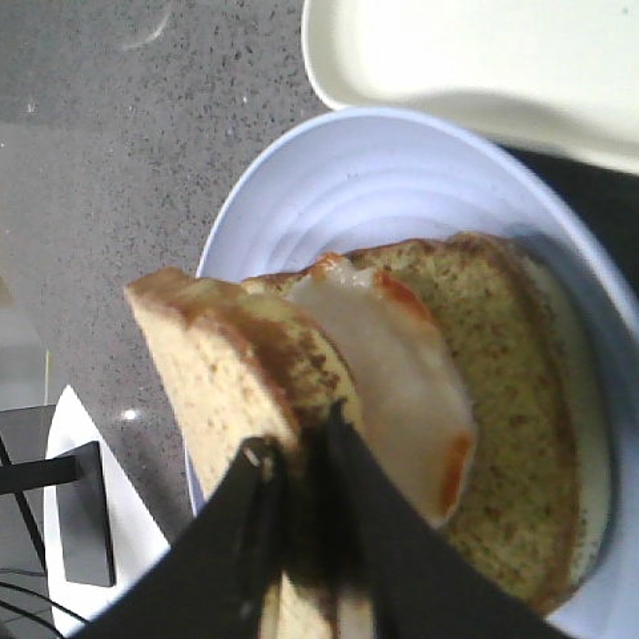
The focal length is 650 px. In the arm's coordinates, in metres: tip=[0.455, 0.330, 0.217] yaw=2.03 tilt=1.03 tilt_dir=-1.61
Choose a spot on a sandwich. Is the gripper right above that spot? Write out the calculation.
Sandwich: at (449, 346)
Spot straight below the gripper: (551, 445)
Gap right in the picture ~ -0.025 m
Gap up in the picture ~ 0.024 m
Picture right, in the arm's axes = (cos(yaw), sin(yaw)) = (cos(2.03), sin(2.03)) = (-0.443, 0.896)
Picture up, in the arm's axes = (-sin(yaw), cos(yaw)) = (-0.896, -0.443)
Move = gap right * picture right + gap up * picture up = -0.025 * (-0.443, 0.896) + 0.024 * (-0.896, -0.443) = (-0.010, -0.033) m
Goal = tip + move = (0.455, 0.330) + (-0.010, -0.033) = (0.445, 0.297) m
Distance to move = sqrt((-0.010)**2 + (-0.033)**2) = 0.034 m
Lined up (within 0.02 m)? 0.034 >= 0.02, so no
